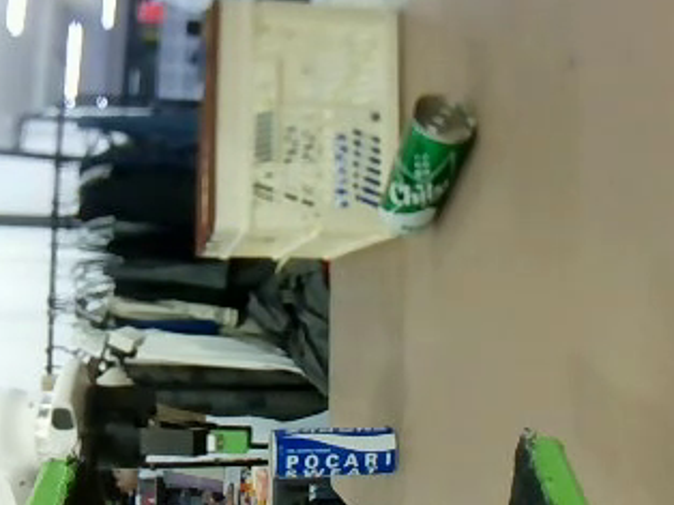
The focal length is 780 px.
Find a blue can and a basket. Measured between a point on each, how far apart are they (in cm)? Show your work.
Blue can: pixel (301, 452), depth: about 79.4 cm
Basket: pixel (305, 84), depth: about 81.1 cm
Difference across the image: about 38.4 cm
Depth difference = 81.1 - 79.4 = 1.7 cm
Distance = sqrt(difference across the image^2 + depth difference^2) = sqrt(38.4^2 + 1.7^2) = 38.4 cm
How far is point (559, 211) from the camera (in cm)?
47.2
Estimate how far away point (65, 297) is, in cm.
233.9
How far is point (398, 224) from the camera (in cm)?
70.8
